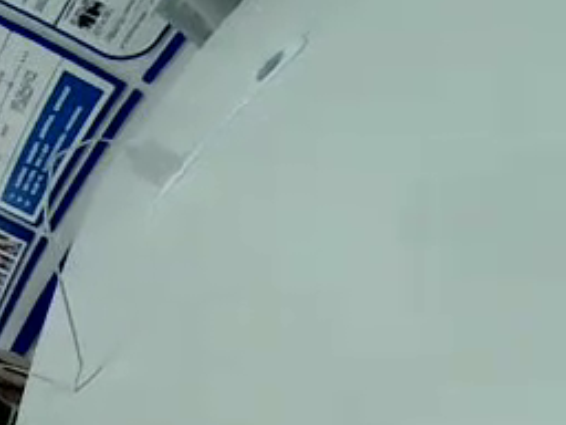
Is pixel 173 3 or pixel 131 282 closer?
pixel 131 282

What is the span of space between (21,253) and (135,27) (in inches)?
68.67

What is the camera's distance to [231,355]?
0.234m

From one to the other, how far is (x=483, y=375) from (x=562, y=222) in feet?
0.179

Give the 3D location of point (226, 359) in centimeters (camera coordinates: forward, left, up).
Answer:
(23.4, 3.0, -7.6)

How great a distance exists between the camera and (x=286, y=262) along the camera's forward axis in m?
0.241

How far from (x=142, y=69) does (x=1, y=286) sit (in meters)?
1.995

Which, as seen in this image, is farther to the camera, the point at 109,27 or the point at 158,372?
the point at 109,27

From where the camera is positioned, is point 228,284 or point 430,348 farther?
point 228,284

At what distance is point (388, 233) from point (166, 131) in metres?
0.614

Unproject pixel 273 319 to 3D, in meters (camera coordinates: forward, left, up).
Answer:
(0.222, 0.005, -0.052)

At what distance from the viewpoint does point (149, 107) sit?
2312 mm

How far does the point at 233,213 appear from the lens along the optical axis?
1.093ft

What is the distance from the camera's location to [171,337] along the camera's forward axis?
0.304 m

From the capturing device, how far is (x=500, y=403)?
11.2cm

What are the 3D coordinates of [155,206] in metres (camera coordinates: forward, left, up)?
(0.534, 0.147, 0.010)

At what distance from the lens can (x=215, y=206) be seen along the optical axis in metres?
0.370

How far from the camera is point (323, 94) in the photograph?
324 mm

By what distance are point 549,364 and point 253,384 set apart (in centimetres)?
13.7

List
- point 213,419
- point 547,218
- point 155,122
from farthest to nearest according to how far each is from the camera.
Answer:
point 155,122, point 213,419, point 547,218

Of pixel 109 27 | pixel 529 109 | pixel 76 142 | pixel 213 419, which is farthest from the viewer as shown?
pixel 76 142

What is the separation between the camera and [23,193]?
8.322ft

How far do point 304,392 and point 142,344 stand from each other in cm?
20.6
